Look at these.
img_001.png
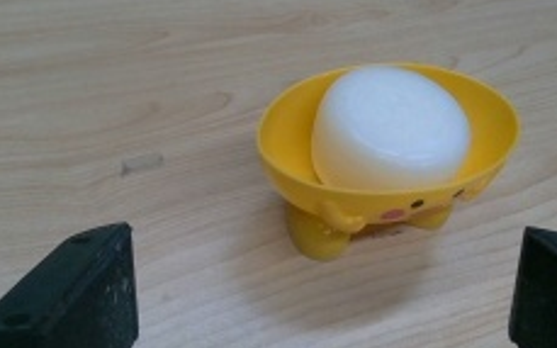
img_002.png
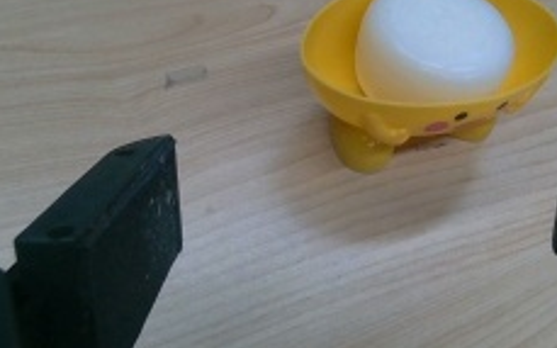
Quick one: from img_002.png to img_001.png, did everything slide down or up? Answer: down
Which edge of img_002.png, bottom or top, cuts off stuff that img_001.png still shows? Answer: top
